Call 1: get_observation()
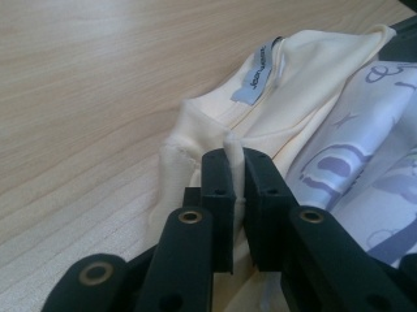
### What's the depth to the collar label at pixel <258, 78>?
around 15.8cm

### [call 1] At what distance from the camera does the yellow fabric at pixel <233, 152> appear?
around 9.5cm

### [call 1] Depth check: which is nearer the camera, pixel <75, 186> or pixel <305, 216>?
pixel <305, 216>

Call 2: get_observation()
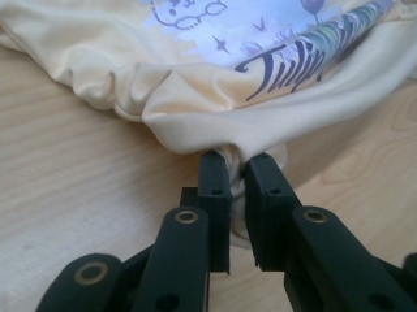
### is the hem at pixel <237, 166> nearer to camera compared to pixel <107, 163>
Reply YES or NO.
YES

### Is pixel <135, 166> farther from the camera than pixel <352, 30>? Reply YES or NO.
NO

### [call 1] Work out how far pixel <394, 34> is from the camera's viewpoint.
around 15.8cm

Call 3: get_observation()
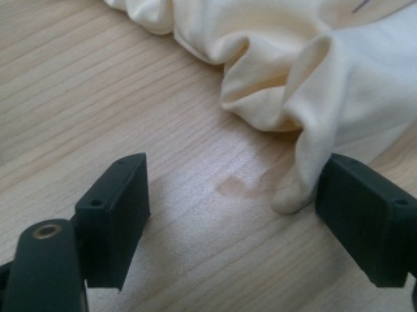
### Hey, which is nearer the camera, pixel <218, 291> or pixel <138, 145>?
pixel <218, 291>

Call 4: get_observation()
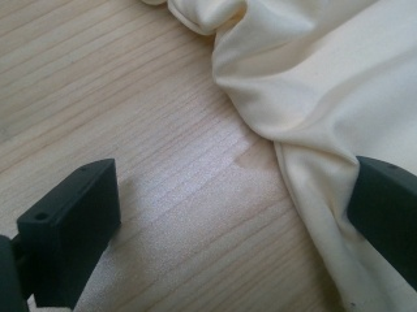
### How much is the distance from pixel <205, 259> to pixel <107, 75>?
around 8.7cm

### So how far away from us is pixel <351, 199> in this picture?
around 8.8cm

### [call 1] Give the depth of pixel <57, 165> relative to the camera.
around 14.3cm

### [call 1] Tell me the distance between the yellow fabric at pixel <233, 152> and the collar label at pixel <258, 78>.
around 7.8cm

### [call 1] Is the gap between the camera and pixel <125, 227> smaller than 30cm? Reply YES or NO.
YES

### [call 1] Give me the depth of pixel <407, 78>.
around 10.6cm

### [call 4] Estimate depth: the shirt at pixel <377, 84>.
around 9.9cm

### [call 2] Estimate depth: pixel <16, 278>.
around 11.4cm

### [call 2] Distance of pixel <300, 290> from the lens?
around 7.1cm

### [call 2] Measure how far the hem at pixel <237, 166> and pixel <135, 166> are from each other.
around 6.4cm

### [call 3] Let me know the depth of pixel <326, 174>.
around 8.8cm

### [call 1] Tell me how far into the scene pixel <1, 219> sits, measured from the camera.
around 12.4cm

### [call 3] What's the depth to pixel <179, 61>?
around 13.7cm

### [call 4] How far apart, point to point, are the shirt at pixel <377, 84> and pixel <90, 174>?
around 9.9cm

